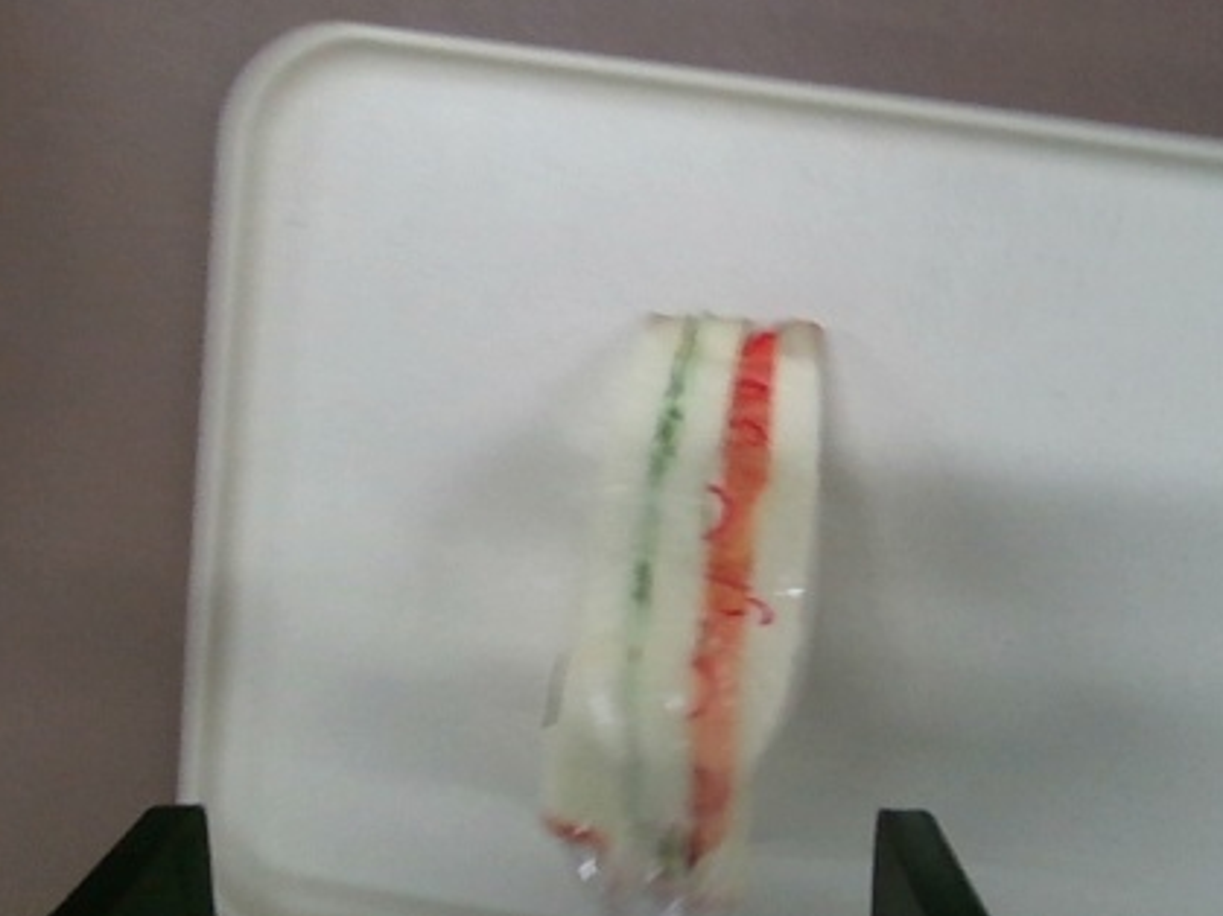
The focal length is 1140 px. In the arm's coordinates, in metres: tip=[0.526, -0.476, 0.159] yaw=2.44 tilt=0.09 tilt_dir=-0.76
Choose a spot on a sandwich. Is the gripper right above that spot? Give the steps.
Sandwich: pixel (690, 619)
Where the gripper would land: (619, 620)
Offset right in the picture ≈ 0.016 m
Offset up in the picture ≈ 0.001 m
Picture right, in the arm's axes = (cos(yaw), sin(yaw)) = (cos(2.44), sin(2.44)) = (-0.764, 0.645)
Picture up, in the arm's axes = (-sin(yaw), cos(yaw)) = (-0.645, -0.764)
Move = offset right × picture right + offset up × picture up = 0.016 × (-0.764, 0.645) + 0.001 × (-0.645, -0.764) = (-0.013, 0.010) m
Goal = tip + move = (0.526, -0.476) + (-0.013, 0.010) = (0.513, -0.466) m
Length of the move = √((-0.013)² + 0.010²) = 0.016 m
Lined up (within 0.02 m)? 0.016 < 0.02, so yes
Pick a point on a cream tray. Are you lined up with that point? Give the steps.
Cream tray: pixel (1125, 418)
Where the gripper would land: (619, 620)
Offset right in the picture ≈ 0.129 m
Offset up in the picture ≈ 0.041 m
Picture right, in the arm's axes = (cos(yaw), sin(yaw)) = (cos(2.44), sin(2.44)) = (-0.764, 0.645)
Picture up, in the arm's axes = (-sin(yaw), cos(yaw)) = (-0.645, -0.764)
Move = offset right × picture right + offset up × picture up = 0.129 × (-0.764, 0.645) + 0.041 × (-0.645, -0.764) = (-0.125, 0.052) m
Goal = tip + move = (0.526, -0.476) + (-0.125, 0.052) = (0.401, -0.424) m
Length of the move = √((-0.125)² + 0.052²) = 0.135 m
Lined up (within 0.02 m)? 0.135 ≥ 0.02, so no
